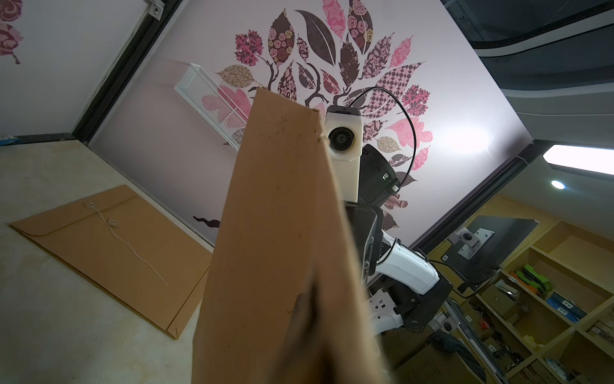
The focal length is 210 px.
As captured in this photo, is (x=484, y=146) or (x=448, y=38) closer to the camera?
(x=448, y=38)

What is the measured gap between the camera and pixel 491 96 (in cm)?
63.3

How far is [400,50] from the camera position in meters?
0.60

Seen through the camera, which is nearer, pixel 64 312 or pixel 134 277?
pixel 64 312

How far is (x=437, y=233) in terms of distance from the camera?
2.380ft

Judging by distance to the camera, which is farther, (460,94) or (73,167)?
(460,94)

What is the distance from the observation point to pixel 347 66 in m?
0.61

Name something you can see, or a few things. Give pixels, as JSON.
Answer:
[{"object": "raised file bag", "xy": [282, 233]}]

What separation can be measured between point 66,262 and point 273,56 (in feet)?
1.99

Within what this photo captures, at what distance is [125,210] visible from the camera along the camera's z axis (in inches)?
20.74

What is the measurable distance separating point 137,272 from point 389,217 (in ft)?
2.29

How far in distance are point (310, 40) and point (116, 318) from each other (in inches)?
28.07

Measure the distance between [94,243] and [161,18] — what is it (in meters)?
0.52

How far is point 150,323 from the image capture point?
1.319ft

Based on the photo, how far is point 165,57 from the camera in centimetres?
58.5

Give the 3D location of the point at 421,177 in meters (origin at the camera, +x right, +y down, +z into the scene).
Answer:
(0.365, -0.022, 0.697)

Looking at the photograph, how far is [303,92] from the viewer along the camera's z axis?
62.3cm

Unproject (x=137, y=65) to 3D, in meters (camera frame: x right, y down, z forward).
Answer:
(-0.462, -0.301, 0.575)
